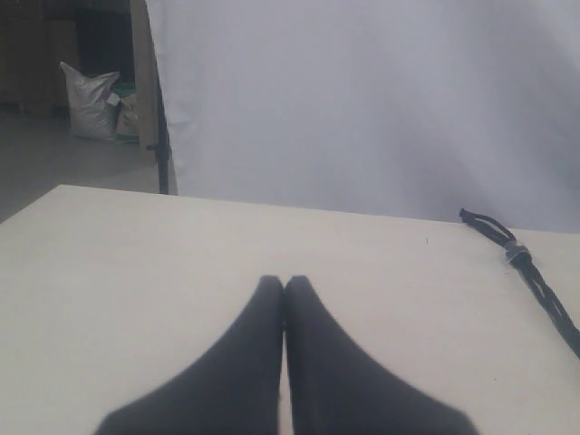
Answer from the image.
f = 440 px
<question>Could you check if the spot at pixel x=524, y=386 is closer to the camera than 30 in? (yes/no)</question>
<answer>Yes.</answer>
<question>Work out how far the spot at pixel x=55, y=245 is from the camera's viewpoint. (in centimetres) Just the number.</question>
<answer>52.8</answer>
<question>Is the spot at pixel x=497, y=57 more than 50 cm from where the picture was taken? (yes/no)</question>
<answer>Yes.</answer>
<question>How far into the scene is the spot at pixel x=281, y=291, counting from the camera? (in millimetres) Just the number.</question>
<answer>107</answer>
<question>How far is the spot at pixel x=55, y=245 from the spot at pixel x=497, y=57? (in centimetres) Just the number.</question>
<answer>70.4</answer>
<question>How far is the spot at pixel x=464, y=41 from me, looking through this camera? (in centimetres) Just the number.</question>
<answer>72.2</answer>
